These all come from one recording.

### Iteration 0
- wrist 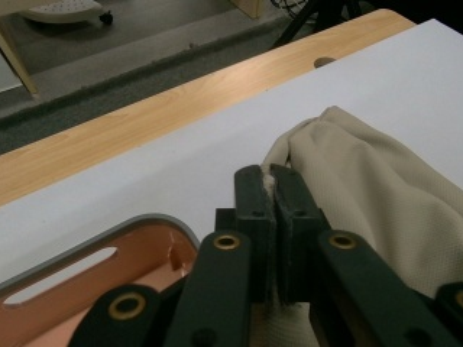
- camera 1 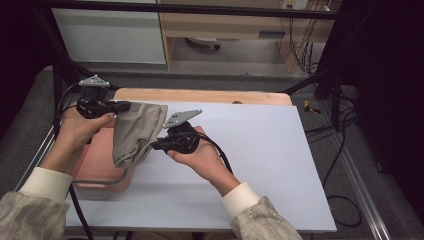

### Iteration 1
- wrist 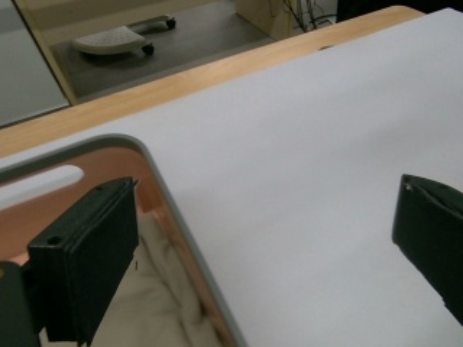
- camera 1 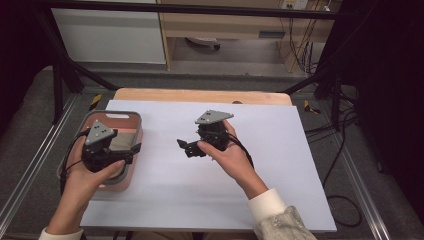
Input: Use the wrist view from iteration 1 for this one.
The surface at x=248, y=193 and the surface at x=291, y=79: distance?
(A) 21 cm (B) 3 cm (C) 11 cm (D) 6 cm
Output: A
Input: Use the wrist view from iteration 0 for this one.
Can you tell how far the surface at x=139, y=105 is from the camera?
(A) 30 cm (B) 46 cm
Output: B
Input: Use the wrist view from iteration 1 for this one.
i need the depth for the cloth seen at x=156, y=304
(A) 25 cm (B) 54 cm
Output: A
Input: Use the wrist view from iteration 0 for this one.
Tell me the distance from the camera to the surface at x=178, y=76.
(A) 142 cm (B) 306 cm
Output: A
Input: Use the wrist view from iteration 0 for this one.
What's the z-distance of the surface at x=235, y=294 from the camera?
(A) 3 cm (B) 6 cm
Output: B
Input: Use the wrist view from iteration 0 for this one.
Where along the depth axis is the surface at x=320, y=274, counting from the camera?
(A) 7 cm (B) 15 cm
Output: A
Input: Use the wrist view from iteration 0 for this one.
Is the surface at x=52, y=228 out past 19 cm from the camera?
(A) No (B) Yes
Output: B
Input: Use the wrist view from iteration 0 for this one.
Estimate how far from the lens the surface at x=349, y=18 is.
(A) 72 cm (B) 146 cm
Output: B
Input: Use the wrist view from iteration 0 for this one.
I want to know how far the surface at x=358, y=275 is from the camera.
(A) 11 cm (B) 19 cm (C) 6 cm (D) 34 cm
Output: C
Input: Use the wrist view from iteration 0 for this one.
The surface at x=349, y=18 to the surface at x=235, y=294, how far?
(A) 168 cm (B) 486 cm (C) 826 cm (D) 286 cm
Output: A
